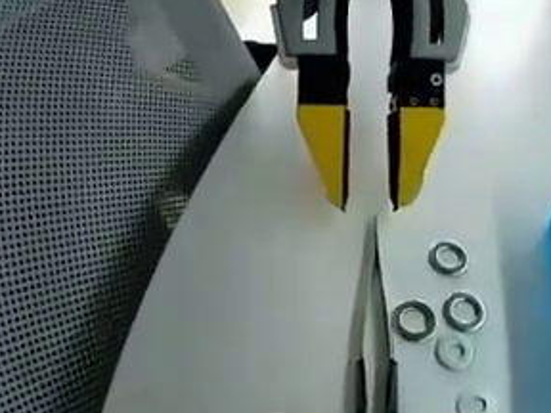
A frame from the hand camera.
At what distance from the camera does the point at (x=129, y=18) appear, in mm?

approx. 226 mm

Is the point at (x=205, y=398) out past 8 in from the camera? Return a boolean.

false

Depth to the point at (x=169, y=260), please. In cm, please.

approx. 19.4 cm

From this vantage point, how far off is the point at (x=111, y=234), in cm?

approx. 21.1 cm

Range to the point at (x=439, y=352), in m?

approx. 0.142 m

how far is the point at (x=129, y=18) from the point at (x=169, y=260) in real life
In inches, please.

approx. 6.0 in

